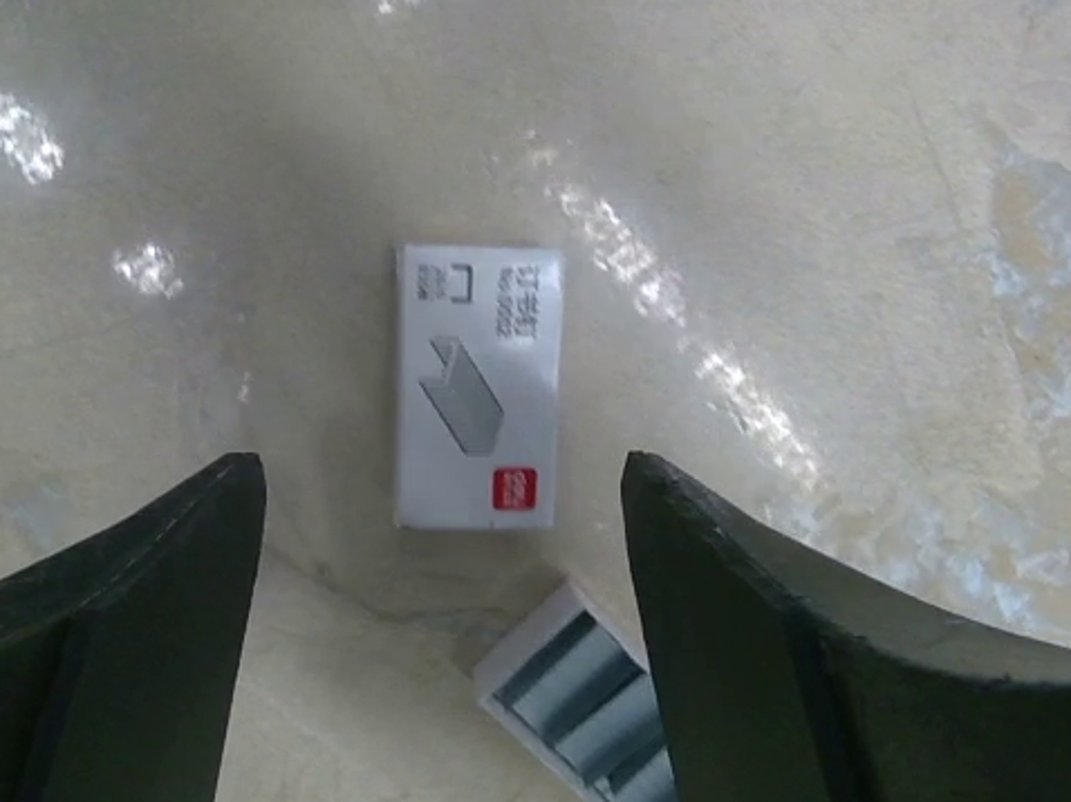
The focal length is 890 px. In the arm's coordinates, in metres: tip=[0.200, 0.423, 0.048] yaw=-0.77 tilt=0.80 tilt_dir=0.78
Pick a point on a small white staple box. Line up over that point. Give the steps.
Small white staple box: pixel (480, 310)
Where the gripper would land: (440, 455)
Offset right in the image ≈ 0.007 m
Offset up in the image ≈ 0.027 m
Image right, in the arm's axes = (cos(yaw), sin(yaw)) = (cos(-0.77), sin(-0.77)) = (0.718, -0.696)
Image up, in the arm's axes = (-sin(yaw), cos(yaw)) = (0.696, 0.718)
Move = offset right * image right + offset up * image up = 0.007 * (0.718, -0.696) + 0.027 * (0.696, 0.718) = (0.024, 0.015) m
Goal = tip + move = (0.200, 0.423) + (0.024, 0.015) = (0.224, 0.438) m
Distance to move = sqrt(0.024^2 + 0.015^2) = 0.028 m
Lined up to begin with (within 0.02 m)? 0.028 >= 0.02, so no
